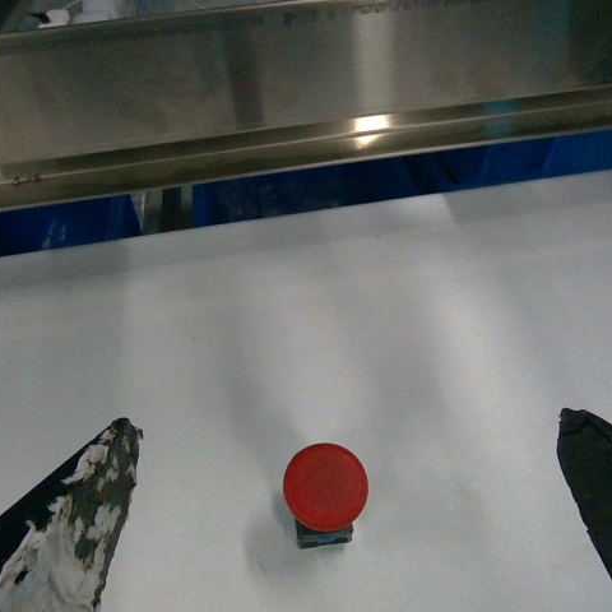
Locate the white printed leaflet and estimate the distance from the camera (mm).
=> not in view
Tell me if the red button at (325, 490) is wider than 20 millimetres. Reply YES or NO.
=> YES
